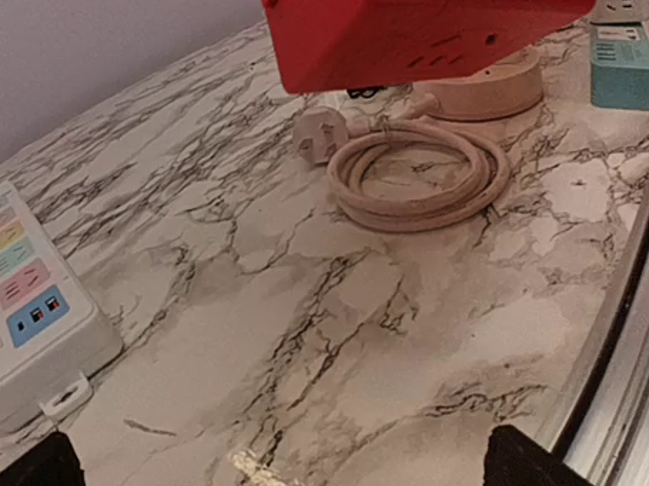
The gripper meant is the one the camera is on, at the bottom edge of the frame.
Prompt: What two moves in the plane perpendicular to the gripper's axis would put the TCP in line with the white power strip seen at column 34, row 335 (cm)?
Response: Left: 11.5 cm and down: 5.0 cm

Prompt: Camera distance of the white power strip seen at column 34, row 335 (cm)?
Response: Roughly 20.3 cm

